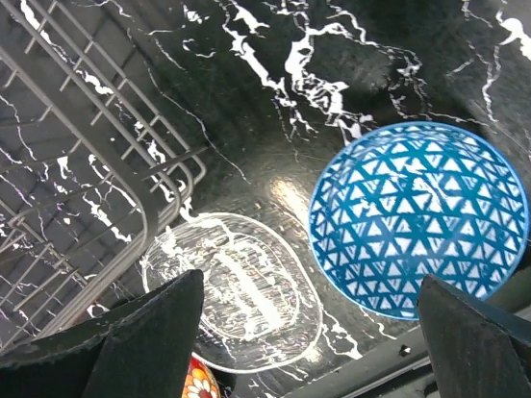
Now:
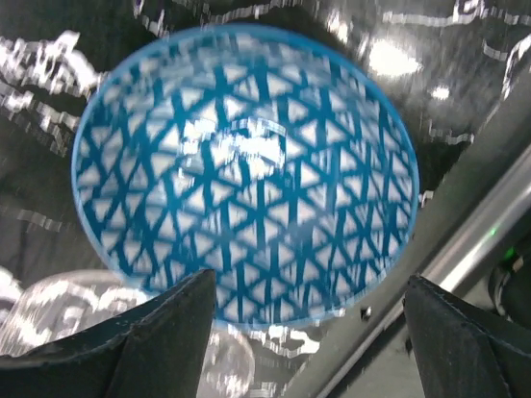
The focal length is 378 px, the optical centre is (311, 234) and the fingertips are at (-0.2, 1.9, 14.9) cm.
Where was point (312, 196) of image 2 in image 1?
[429, 241]
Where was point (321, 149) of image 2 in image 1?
[453, 216]
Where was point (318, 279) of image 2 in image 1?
[414, 295]
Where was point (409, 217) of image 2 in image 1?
[501, 278]
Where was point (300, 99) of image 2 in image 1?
[460, 180]
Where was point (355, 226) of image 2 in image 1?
[454, 271]
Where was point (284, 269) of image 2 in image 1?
[390, 279]
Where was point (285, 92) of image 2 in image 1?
[453, 171]
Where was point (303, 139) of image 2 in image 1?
[445, 205]
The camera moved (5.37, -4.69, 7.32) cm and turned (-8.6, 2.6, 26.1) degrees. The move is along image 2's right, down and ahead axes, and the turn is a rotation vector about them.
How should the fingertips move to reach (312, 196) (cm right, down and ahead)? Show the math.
Match in image 1: (429, 241)
Lens distortion: small
Corrected for the turn = (429, 241) rotated by (8.6, -2.6, -26.1) degrees = (391, 137)
Parallax in x = 391 - 312 = 79 px
Pixels from centre = 391 - 311 = 80 px
Depth = (focal length × move right - pixels from centre × move ahead) / parallax = (378 × 5.37 - 80 × 7.32) / 79 = (2029.86 - 585.6) / 79 = 1444.26 / 79 = 18.3 cm
Right of the camera = (x - centre x) × depth / focal length = (312 - 311) × 18.3 / 378 = 0.0 cm
Down from the camera = (y - centre y) × depth / focal length = (196 - 234) × 18.3 / 378 = -1.8 cm
From the fingertips = (right, down, depth) - fingertips = (0.0, -1.8, 18.3) - (-0.2, 1.9, 14.9) = (0.2, -3.7, 3.4) cm
Is that point where the fingertips would close? no
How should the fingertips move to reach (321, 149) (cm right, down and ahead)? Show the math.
Match in image 1: (453, 216)
Lens distortion: small
Corrected for the turn = (453, 216) rotated by (8.6, -2.6, -26.1) degrees = (403, 103)
Parallax in x = 403 - 321 = 82 px
Pixels from centre = 403 - 311 = 92 px
Depth = (focal length × move right - pixels from centre × move ahead) / parallax = (378 × 5.37 - 92 × 7.32) / 82 = (2029.86 - 673.44) / 82 = 1356.42 / 82 = 16.5 cm
Right of the camera = (x - centre x) × depth / focal length = (321 - 311) × 16.5 / 378 = 0.4 cm
Down from the camera = (y - centre y) × depth / focal length = (149 - 234) × 16.5 / 378 = -3.7 cm
From the fingertips = (right, down, depth) - fingertips = (0.4, -3.7, 16.5) - (-0.2, 1.9, 14.9) = (0.6, -5.6, 1.6) cm
Is that point where the fingertips would close? no
